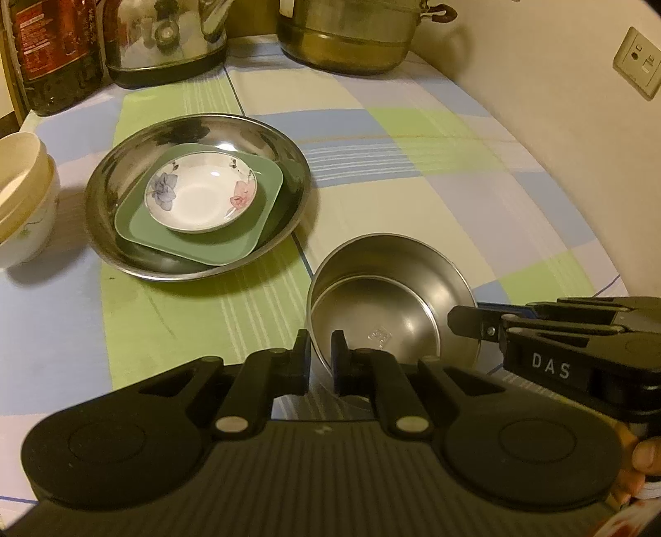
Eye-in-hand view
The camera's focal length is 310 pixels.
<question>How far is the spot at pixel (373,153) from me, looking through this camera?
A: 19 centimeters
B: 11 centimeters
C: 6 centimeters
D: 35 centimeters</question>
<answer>D</answer>
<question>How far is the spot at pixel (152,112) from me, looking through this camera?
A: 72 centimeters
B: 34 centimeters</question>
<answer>B</answer>
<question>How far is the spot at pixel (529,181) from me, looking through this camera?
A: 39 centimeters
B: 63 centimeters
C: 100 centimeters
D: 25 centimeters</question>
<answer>A</answer>
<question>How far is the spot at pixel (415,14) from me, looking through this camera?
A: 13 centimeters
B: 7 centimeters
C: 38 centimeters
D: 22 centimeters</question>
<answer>C</answer>
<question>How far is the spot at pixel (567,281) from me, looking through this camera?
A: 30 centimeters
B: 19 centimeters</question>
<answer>A</answer>
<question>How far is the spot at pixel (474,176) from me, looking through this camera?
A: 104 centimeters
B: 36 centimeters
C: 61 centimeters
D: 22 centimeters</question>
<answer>B</answer>
